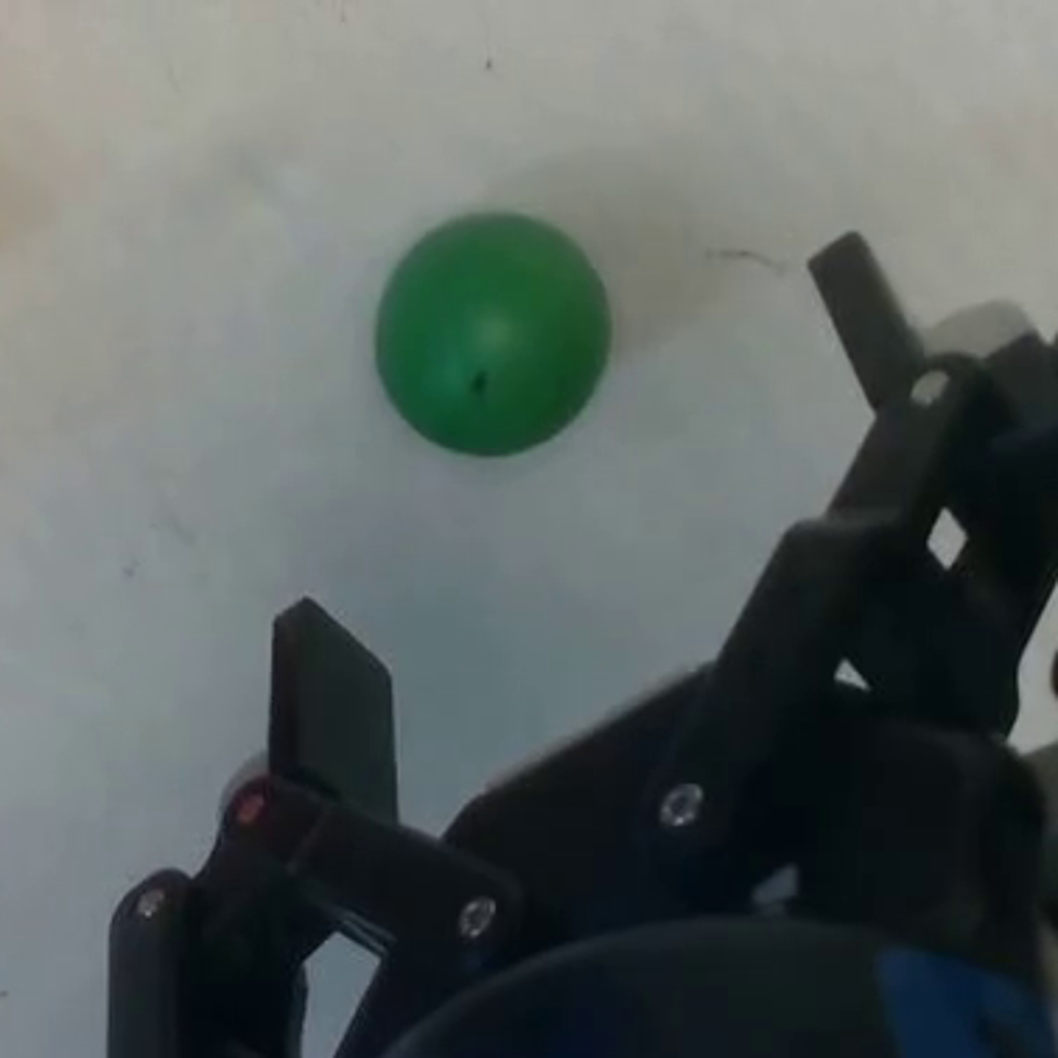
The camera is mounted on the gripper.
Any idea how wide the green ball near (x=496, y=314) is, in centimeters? 4.2 cm
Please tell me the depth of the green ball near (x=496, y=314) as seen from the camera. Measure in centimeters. 29.8 cm
